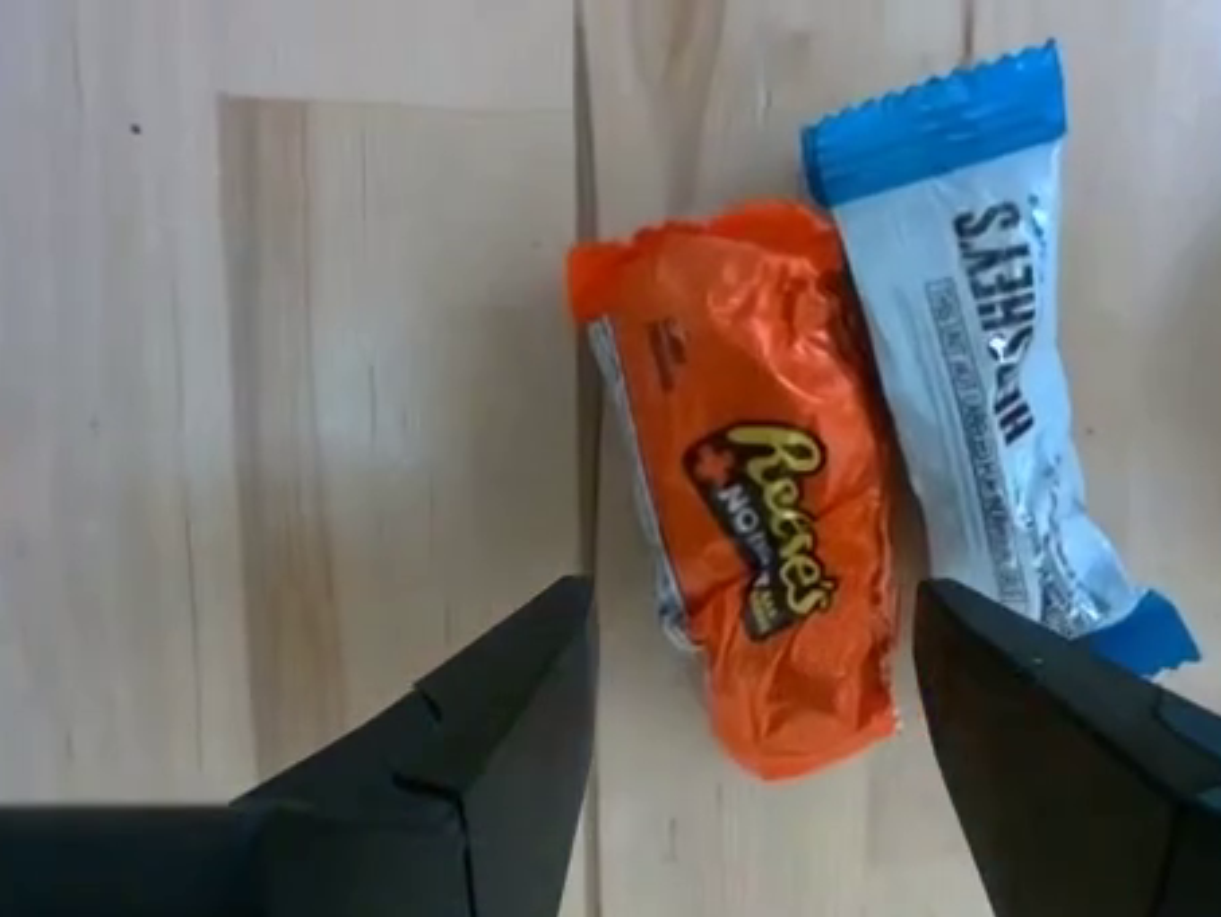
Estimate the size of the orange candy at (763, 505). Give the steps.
Physical size ≈ 7.3 cm
Endpoints: (693, 223), (827, 761)
Size in the image = √((827 − 693)² + (761 − 223)²) = 554 px
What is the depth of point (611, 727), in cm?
12.5
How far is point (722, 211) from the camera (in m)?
0.119
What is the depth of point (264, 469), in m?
0.111
